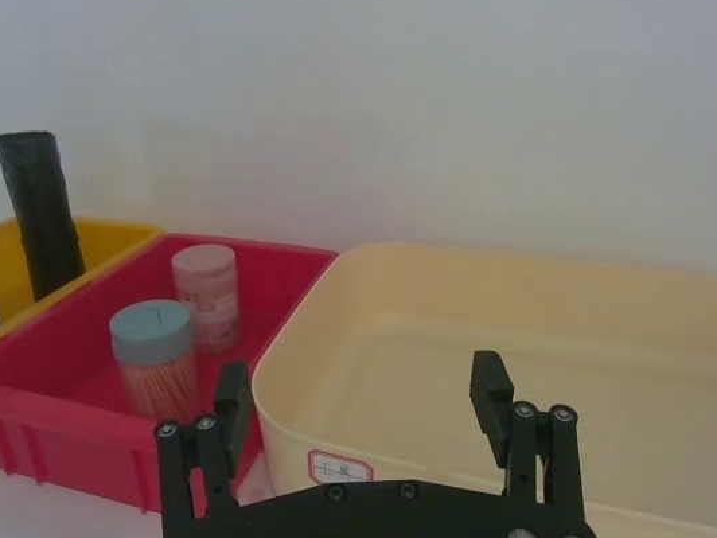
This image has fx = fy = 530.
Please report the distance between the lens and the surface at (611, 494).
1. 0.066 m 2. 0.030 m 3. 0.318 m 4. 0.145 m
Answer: 3
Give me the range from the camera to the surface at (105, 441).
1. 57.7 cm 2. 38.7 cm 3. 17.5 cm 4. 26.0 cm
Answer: 4
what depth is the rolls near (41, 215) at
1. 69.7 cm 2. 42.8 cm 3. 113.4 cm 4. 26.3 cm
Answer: 2
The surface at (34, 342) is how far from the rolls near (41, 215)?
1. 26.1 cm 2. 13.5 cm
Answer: 2
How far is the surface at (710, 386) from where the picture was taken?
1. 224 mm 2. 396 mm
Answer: 2
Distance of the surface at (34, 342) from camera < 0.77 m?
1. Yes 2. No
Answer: 1
